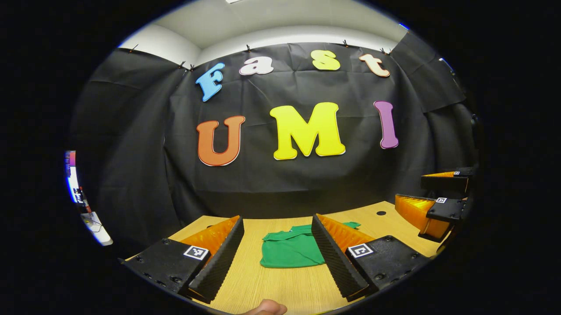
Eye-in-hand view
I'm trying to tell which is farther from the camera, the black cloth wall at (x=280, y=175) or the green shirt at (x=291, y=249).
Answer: the black cloth wall
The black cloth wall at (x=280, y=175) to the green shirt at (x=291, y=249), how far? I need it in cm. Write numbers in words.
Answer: thirty-seven centimetres
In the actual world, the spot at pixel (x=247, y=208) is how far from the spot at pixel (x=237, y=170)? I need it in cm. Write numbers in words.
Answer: twenty-two centimetres
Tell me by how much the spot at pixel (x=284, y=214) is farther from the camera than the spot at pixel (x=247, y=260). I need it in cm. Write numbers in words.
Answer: thirty-three centimetres
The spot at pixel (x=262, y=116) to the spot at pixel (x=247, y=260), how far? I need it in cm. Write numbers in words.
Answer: seventy-two centimetres
